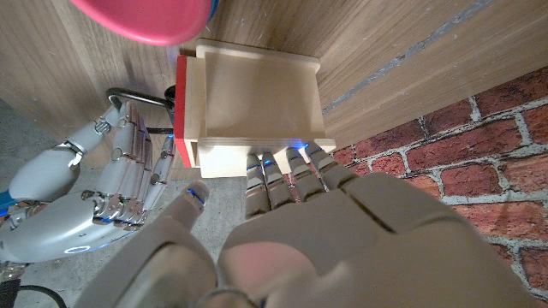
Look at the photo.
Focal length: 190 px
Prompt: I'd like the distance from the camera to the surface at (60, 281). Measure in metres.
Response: 0.727 metres

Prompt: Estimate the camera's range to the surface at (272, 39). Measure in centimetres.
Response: 21.6 centimetres

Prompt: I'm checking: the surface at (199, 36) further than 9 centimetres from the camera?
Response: Yes

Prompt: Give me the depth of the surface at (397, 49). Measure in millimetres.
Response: 248 millimetres

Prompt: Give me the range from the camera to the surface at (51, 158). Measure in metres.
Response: 0.192 metres

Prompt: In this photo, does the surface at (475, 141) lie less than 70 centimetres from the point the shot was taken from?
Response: Yes

